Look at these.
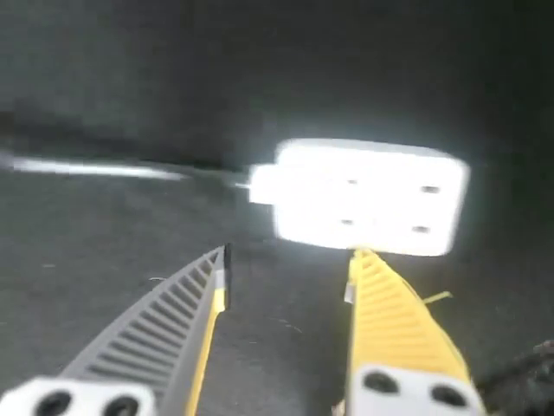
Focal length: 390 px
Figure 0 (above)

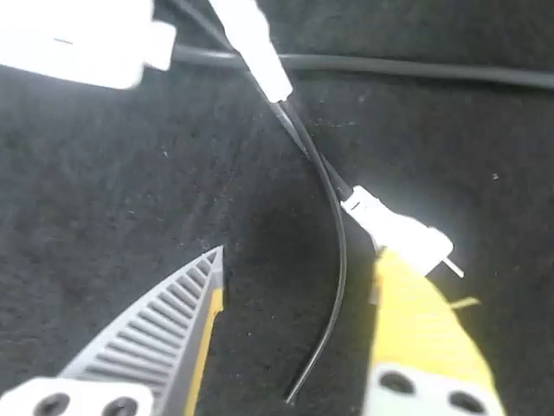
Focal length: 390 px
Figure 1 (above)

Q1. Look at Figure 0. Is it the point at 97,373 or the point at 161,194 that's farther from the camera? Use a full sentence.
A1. Of the point at 97,373 and the point at 161,194, the more remote from the camera is the point at 161,194.

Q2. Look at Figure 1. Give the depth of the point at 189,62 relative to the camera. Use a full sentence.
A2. In camera coordinates, the point at 189,62 has a depth of 12.2 cm.

